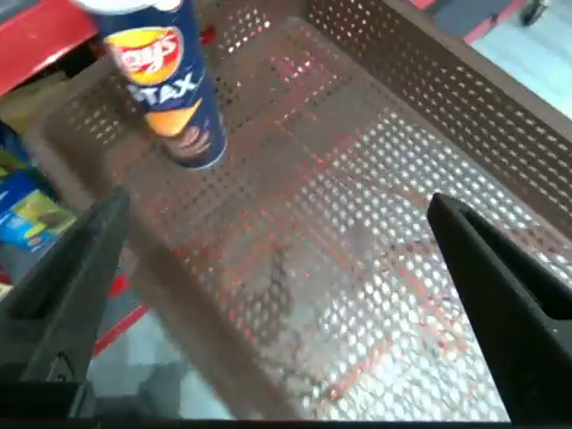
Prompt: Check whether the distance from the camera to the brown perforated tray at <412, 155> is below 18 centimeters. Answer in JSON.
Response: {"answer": false}

